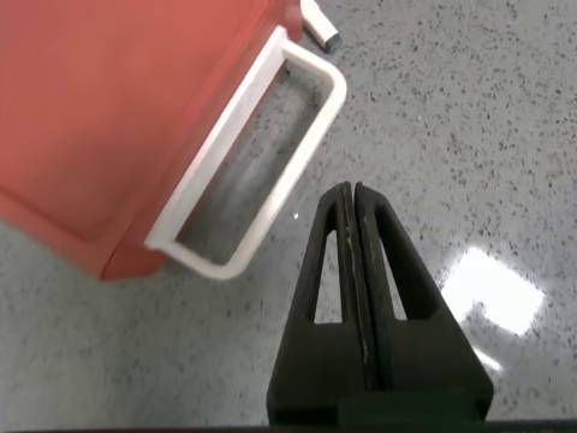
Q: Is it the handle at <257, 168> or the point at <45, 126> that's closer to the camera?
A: the point at <45, 126>
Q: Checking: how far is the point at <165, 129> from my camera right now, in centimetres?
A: 20.6 cm
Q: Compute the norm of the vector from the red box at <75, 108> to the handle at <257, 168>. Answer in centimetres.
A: 11.4 cm
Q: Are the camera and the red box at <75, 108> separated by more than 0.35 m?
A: no
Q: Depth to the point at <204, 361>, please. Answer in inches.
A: 10.6 in
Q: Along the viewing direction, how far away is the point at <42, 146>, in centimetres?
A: 21.6 cm
